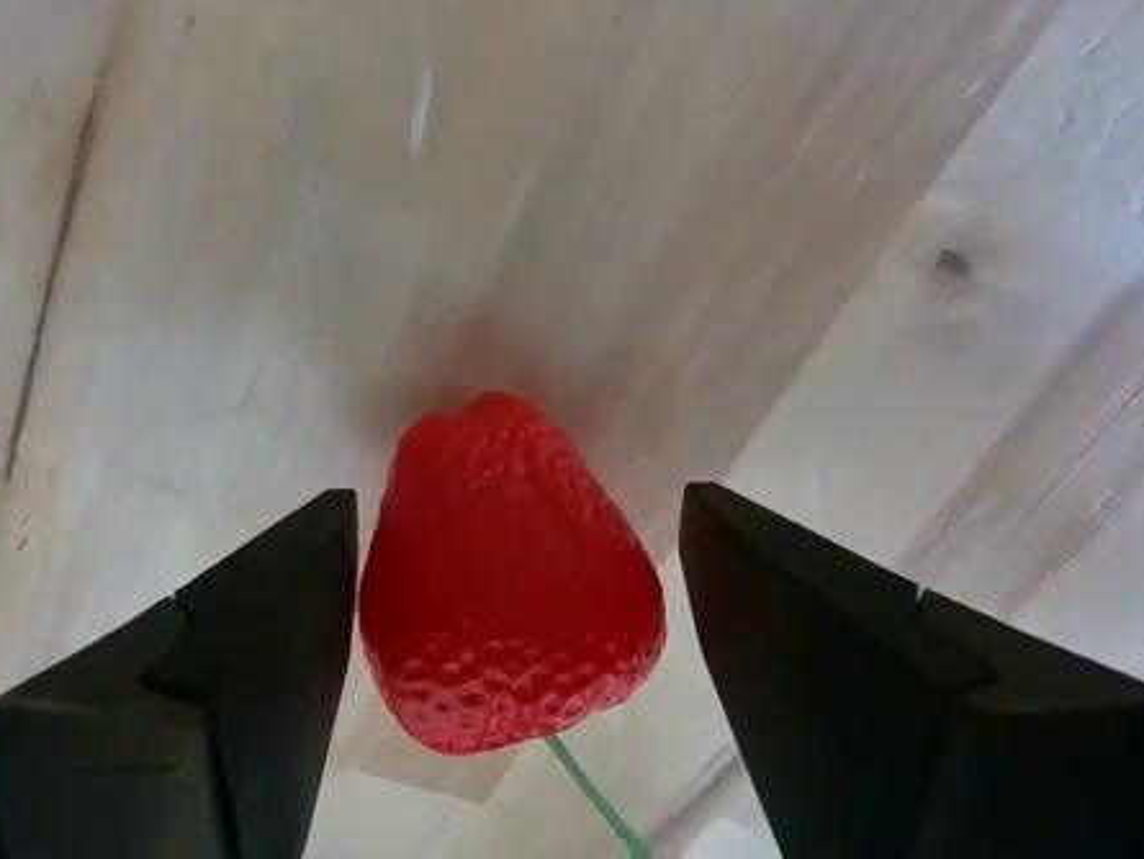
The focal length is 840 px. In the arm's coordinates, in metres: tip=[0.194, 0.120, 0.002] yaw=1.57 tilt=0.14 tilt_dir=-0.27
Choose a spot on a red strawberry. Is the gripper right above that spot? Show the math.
Red strawberry: at (510, 608)
Where the gripper would land: (540, 531)
Gap right in the image: about -0.004 m
Gap up in the image: about 0.004 m
Image right, in the arm's axes = (cos(yaw), sin(yaw)) = (cos(1.57), sin(1.57)) = (0.001, 1.000)
Image up, in the arm's axes = (-sin(yaw), cos(yaw)) = (-1.000, 0.001)
Move = gap right * image right + gap up * image up = -0.004 * (0.001, 1.000) + 0.004 * (-1.000, 0.001) = (-0.004, -0.004) m
Target = tip + move = (0.194, 0.120) + (-0.004, -0.004) = (0.190, 0.116) m
Length of the move = sqrt((-0.004)^2 + (-0.004)^2) = 0.006 m
Lined up (within 0.02 m)? 0.006 < 0.02, so yes
